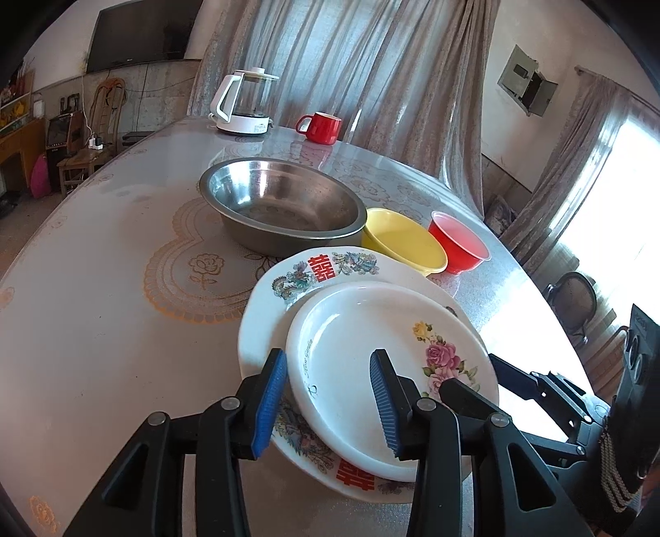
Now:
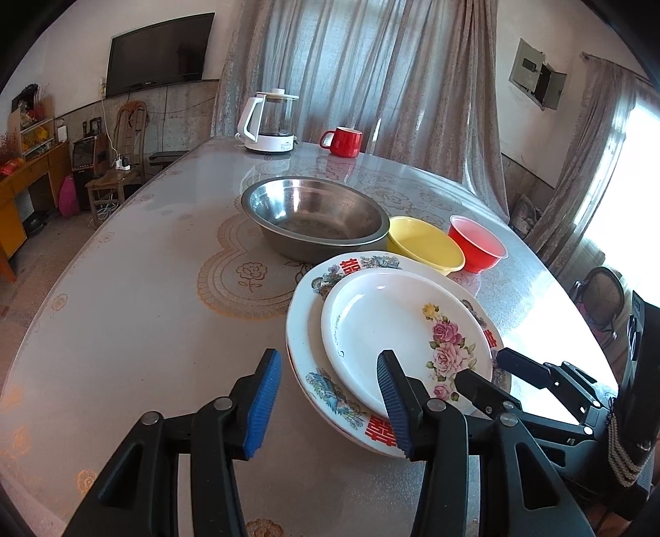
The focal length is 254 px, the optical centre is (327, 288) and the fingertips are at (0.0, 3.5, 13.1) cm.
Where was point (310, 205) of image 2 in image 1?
[278, 190]
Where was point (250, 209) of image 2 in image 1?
[209, 192]
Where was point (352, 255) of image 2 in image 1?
[323, 250]
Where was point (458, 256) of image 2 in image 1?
[440, 256]
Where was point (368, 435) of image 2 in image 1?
[340, 479]
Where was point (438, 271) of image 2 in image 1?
[418, 271]
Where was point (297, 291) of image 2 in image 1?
[256, 291]
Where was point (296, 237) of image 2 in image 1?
[260, 227]
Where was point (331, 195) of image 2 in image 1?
[302, 180]
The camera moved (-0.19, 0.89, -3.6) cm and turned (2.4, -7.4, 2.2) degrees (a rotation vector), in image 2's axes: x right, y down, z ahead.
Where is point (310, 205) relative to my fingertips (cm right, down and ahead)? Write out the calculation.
In image 1: (278, 190)
Lens distortion: small
Without the rotation = (278, 190) rotated by (-2.4, 7.4, -2.2) degrees = (308, 205)
Shift in x = 308 - 310 = -2 px, too small to triangulate
Depth ≈ 33.4 cm
Right of the camera ≈ -2.4 cm
Down from the camera ≈ -11.3 cm
From the fingertips = (right, down, depth) - fingertips = (-2.4, -11.3, 33.4) - (0.0, 3.5, 13.1) = (-2.4, -14.8, 20.3) cm
Would the fingertips close on that exact spot? no
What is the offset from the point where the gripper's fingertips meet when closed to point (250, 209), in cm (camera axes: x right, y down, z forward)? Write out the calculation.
In image 1: (209, 192)
Lens distortion: too large to triangulate
Depth ≈ 24.7 cm
Right of the camera ≈ -8.1 cm
Down from the camera ≈ -8.2 cm
From the fingertips = (right, down, depth) - fingertips = (-8.1, -8.2, 24.7) - (0.0, 3.5, 13.1) = (-8.1, -11.7, 11.6) cm
Would the fingertips close on that exact spot? no
